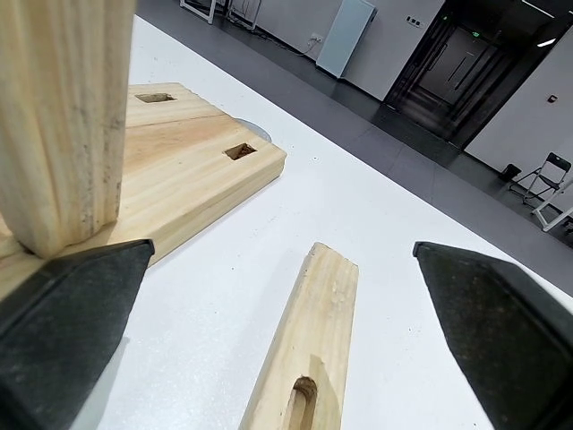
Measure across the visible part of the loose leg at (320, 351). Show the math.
Real size ~ 3.7 cm
Edges: (275, 334), (347, 362)
Size in the image = sqrt((347 - 275)**2 + (362 - 334)**2) = 77 px
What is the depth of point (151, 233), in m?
0.14
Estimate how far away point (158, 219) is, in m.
0.14
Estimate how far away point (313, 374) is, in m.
0.12
